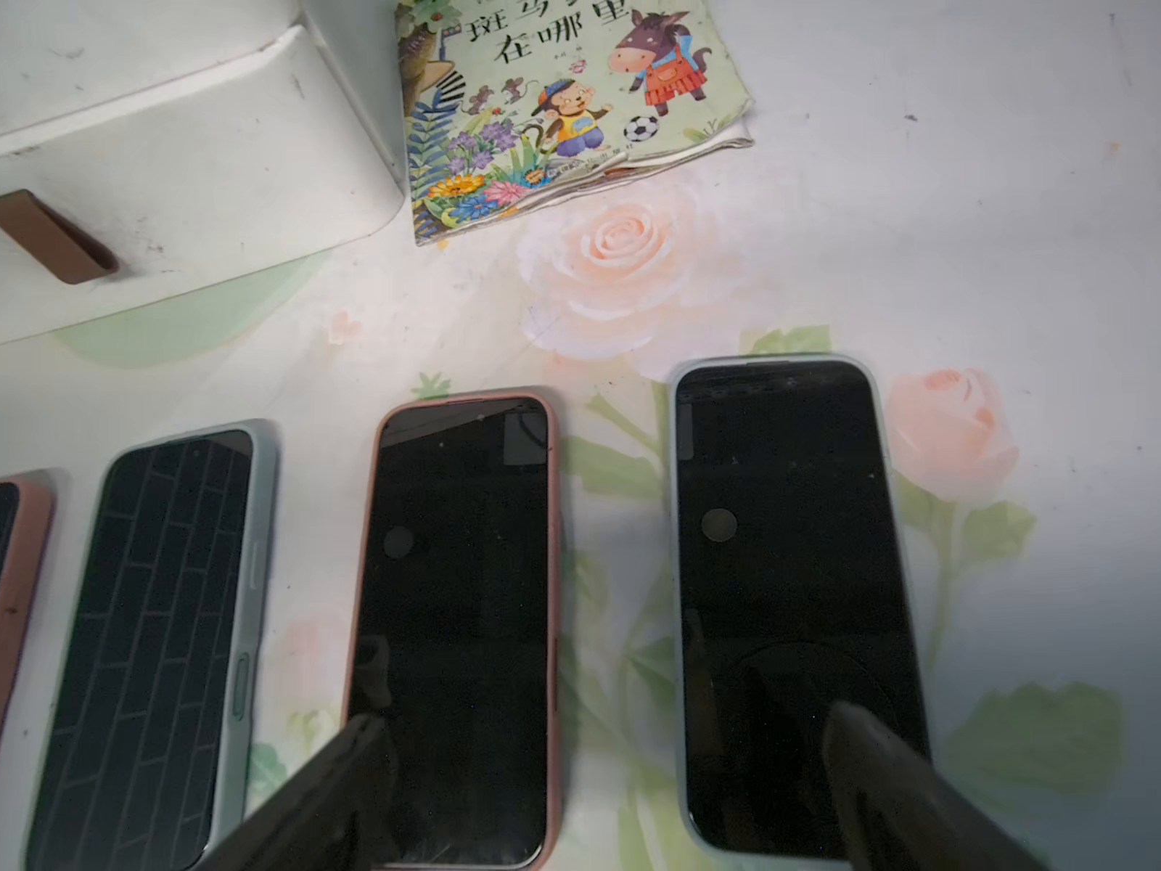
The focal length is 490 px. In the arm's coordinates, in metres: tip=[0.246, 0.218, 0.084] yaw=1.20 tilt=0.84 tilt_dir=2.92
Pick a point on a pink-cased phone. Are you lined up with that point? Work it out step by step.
Pink-cased phone: pixel (518, 391)
Going straight down, the gripper lands at: (633, 699)
Error right in the image ≈ -0.044 m
Error up in the image ≈ 0.104 m
Image right, in the arm's axes = (cos(yaw), sin(yaw)) = (cos(1.20), sin(1.20)) = (0.362, 0.932)
Image up, in the arm's axes = (-sin(yaw), cos(yaw)) = (-0.932, 0.362)
Move = error right × image right + error up × image up = -0.044 × (0.362, 0.932) + 0.104 × (-0.932, 0.362) = (-0.113, -0.003) m
Goal = tip + move = (0.246, 0.218) + (-0.113, -0.003) = (0.133, 0.215) m
Distance to move = √((-0.113)² + (-0.003)²) = 0.113 m
Lined up (within 0.02 m)? 0.113 ≥ 0.02, so no
